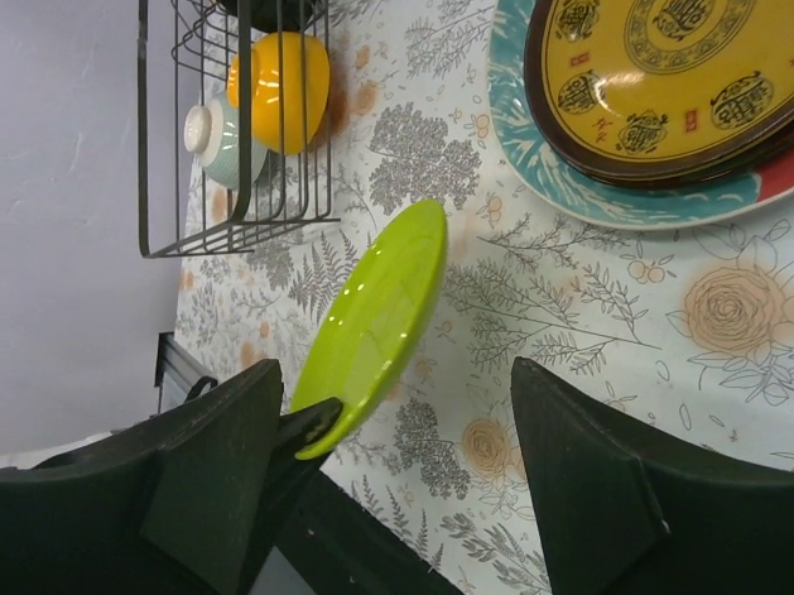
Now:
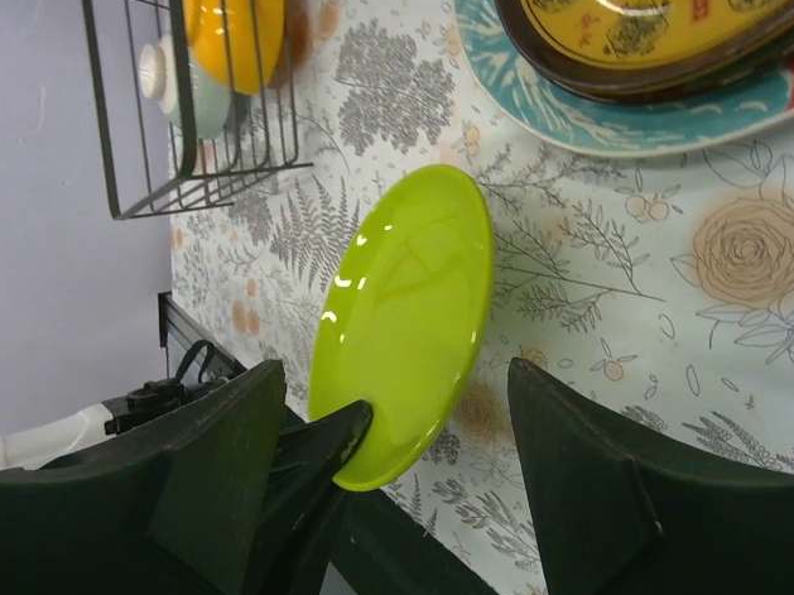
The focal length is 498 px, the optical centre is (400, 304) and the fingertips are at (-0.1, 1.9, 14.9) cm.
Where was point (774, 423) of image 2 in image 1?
[753, 453]
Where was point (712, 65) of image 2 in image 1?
[702, 165]
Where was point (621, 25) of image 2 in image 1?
[630, 129]
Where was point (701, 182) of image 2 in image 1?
[690, 253]
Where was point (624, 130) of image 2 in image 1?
[630, 208]
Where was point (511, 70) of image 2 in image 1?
[536, 154]
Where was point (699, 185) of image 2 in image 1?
[689, 255]
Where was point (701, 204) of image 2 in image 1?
[691, 270]
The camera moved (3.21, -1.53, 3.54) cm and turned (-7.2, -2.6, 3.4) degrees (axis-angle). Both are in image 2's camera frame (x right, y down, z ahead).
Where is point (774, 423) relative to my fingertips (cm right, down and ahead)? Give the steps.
Same point in image 1: (753, 453)
Lens distortion: small
With the camera's turn undone = (753, 453) rotated by (7.2, 2.6, -3.4) degrees = (784, 369)
Parallax in y = 369 - 423 = -54 px
Pixels from centre = 369 - 304 = 65 px
Depth = (focal length * move down - pixels from centre * move ahead) / parallax = (498 * (-1.53) - 65 * 3.54) / (-54) = (-761.94 - 230.1) / (-54) = -992.04 / (-54) = 18.4 cm
Right of the camera ~ 14.0 cm
Down from the camera ~ 4.5 cm
Offset = (right, down, depth) - fingertips = (14.0, 4.5, 18.4) - (-0.1, 1.9, 14.9) = (14.1, 2.6, 3.5) cm
If I closed now, would that point be between the fingertips? no
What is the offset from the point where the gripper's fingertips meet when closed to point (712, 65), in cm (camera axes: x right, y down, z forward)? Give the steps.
Same point in image 1: (702, 165)
Lens distortion: small
With the camera's turn undone = (702, 165) rotated by (7.2, 2.6, -3.4) degrees = (738, 69)
Parallax in x = 738 - 712 = 26 px
Pixels from centre = 738 - 400 = 338 px
Depth = (focal length * move right - pixels from centre * move ahead) / parallax = (498 * 3.21 - 338 * 3.54) / 26 = (1598.58 - 1196.52) / 26 = 402.06 / 26 = 15.5 cm
Right of the camera ~ 9.9 cm
Down from the camera ~ -7.5 cm
Offset = (right, down, depth) - fingertips = (9.9, -7.5, 15.5) - (-0.1, 1.9, 14.9) = (10.0, -9.4, 0.6) cm
If I closed now, would that point be between the fingertips? no
